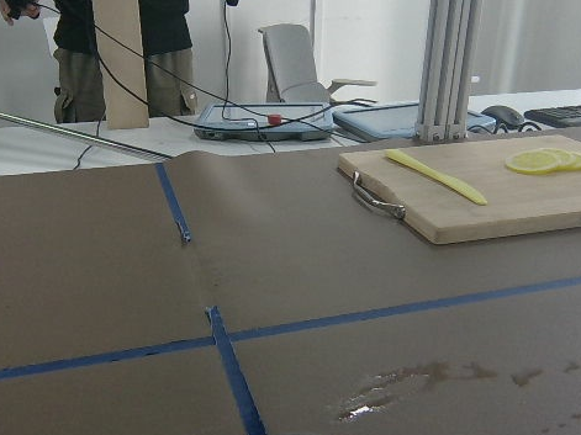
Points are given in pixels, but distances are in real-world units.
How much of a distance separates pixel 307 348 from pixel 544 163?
0.42 meters

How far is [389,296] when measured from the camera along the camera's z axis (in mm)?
440

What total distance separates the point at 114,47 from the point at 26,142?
273 millimetres

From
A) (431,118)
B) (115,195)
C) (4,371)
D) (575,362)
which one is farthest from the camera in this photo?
(431,118)

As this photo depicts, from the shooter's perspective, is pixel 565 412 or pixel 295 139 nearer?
pixel 565 412

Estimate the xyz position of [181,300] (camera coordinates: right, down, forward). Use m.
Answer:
(-0.082, 0.062, 0.428)

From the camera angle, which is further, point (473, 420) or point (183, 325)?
point (183, 325)

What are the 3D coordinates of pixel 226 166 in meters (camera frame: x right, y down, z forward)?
(-0.081, -0.063, 0.717)

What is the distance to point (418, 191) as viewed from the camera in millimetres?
597

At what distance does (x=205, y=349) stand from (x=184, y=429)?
0.237 feet

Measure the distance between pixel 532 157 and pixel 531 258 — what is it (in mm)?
221

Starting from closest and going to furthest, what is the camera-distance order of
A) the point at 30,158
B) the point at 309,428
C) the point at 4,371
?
the point at 309,428 < the point at 4,371 < the point at 30,158

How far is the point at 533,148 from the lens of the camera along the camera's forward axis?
743 mm

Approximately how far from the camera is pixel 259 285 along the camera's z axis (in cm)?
45.0

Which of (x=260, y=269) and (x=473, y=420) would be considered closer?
(x=473, y=420)

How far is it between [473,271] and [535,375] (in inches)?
5.14

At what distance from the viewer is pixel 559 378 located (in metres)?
0.35

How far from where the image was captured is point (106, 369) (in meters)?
0.35

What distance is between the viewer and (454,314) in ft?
1.37

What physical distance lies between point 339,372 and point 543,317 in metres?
0.16

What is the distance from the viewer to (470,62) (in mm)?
781

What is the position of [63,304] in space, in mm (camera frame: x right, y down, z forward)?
(-170, 65, 420)

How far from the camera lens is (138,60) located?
124.0 cm
